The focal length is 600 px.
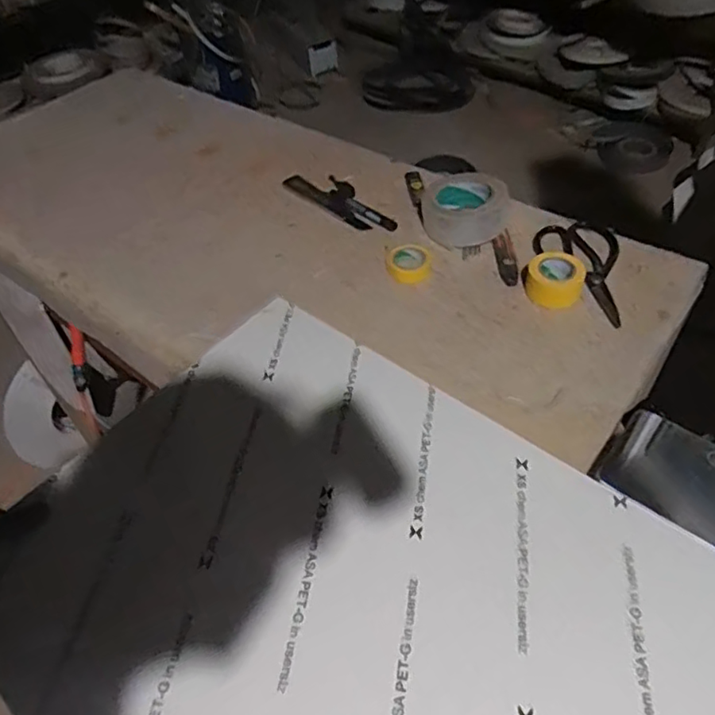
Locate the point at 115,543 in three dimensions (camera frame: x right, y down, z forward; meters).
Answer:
(-0.212, 0.162, 0.522)

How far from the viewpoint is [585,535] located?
512mm

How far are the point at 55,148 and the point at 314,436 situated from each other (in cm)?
77.9

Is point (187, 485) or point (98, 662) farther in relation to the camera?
point (187, 485)

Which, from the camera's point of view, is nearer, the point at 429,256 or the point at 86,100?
the point at 429,256

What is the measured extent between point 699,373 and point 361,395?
1408 mm

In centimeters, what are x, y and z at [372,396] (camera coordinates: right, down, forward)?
(1.5, 4.1, 62.5)

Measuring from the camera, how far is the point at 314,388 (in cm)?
63.5

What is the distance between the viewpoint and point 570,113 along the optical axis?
252.5 centimetres

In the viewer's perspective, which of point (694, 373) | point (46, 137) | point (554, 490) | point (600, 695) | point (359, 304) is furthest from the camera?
point (694, 373)

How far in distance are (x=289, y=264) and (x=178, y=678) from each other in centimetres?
53.4

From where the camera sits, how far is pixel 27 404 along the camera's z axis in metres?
1.472

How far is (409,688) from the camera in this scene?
0.445 metres

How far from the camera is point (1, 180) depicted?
1.028m

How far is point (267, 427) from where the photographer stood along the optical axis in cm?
61.2

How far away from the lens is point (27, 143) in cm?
104.9

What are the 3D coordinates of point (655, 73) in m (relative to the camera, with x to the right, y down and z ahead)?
(1.203, -1.148, 2.413)

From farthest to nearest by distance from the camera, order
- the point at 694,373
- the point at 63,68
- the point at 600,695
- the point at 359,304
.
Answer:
the point at 63,68 → the point at 694,373 → the point at 359,304 → the point at 600,695

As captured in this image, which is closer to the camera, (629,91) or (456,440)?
(456,440)

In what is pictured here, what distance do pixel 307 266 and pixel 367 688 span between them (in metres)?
0.536

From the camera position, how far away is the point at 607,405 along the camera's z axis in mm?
620

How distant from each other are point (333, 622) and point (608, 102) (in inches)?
102.73

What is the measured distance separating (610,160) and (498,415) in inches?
88.92
